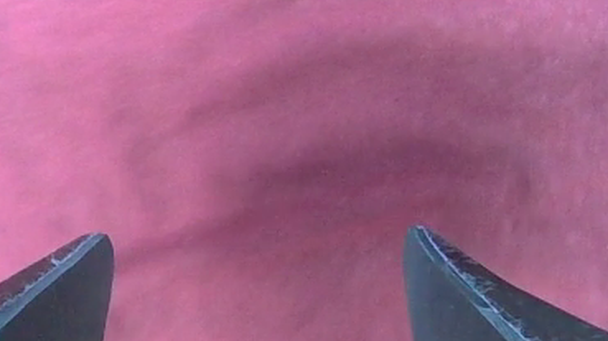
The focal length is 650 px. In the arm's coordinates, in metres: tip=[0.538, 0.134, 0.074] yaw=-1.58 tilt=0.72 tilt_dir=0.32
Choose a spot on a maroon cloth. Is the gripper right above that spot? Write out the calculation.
Maroon cloth: at (244, 20)
Going straight down, the gripper lands at: (293, 206)
Gap right in the picture ≈ -0.012 m
Gap up in the picture ≈ 0.050 m
Picture right, in the arm's axes = (cos(yaw), sin(yaw)) = (cos(-1.58), sin(-1.58)) = (-0.009, -1.000)
Picture up, in the arm's axes = (-sin(yaw), cos(yaw)) = (1.000, -0.009)
Move = gap right * picture right + gap up * picture up = -0.012 * (-0.009, -1.000) + 0.050 * (1.000, -0.009) = (0.050, 0.012) m
Target = tip + move = (0.538, 0.134) + (0.050, 0.012) = (0.588, 0.146) m
Length of the move = sqrt(0.050^2 + 0.012^2) = 0.051 m
Lined up (within 0.02 m)? 0.051 >= 0.02, so no
